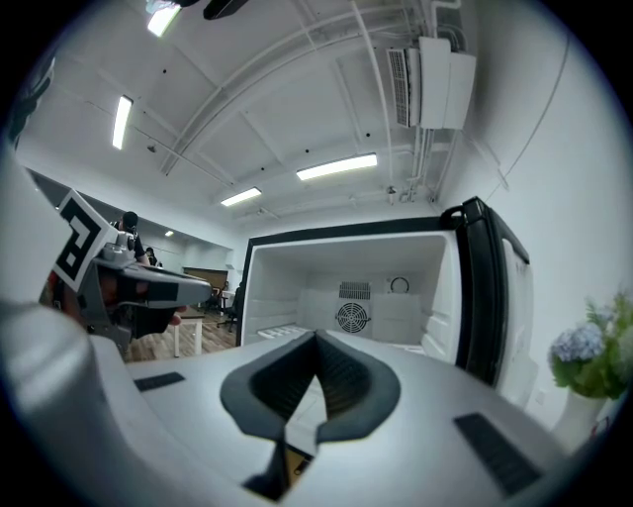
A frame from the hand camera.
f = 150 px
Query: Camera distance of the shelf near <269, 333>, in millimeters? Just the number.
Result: 323
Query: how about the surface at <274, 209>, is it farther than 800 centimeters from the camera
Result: No
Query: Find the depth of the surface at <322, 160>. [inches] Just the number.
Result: 93.6
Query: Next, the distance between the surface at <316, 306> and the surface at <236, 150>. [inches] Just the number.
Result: 123.9
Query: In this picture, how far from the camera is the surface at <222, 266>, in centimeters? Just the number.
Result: 421.5
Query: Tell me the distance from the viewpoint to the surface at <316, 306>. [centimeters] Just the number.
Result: 44.1
